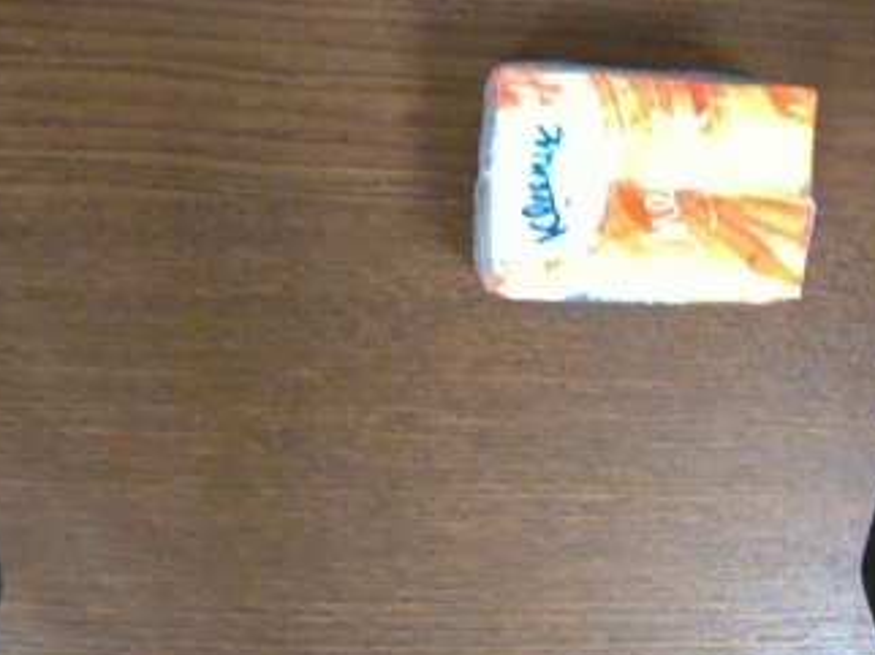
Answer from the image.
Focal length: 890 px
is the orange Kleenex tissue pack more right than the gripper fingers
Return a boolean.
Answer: True
